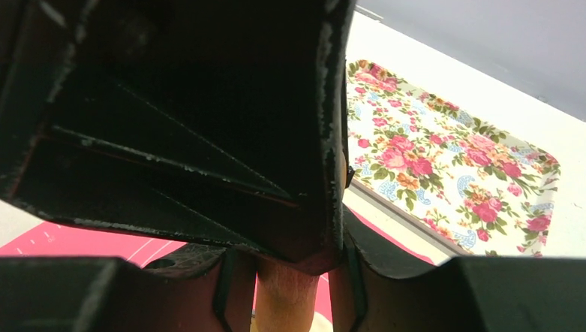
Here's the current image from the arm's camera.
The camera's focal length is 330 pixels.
Operator: How much is the distance from pixel (445, 226) to pixel (523, 143), in centimeters? Round it. Return JSON.
Robot: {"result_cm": 19}
Operator: Depth to pixel (529, 330), please. [centimeters] Round it. Return JSON.
Robot: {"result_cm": 3}
Operator: Okay, pixel (214, 329) versus pixel (523, 143): which one's closer to the camera? Return JSON.
Robot: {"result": "pixel (214, 329)"}
Operator: How far is pixel (287, 301) from pixel (214, 329), in centimeters? Round it. Return JSON.
Robot: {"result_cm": 6}
Operator: Of pixel (287, 301) and pixel (445, 226), which one is farther from the camera? Return JSON.
Robot: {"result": "pixel (445, 226)"}
Operator: From the camera's point of view, which is nearer: pixel (76, 28) or pixel (165, 197)? Return JSON.
Robot: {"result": "pixel (76, 28)"}
Operator: Q: distance between pixel (165, 197) and pixel (76, 28), in centimeters? Round it. Return JSON.
Robot: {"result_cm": 4}
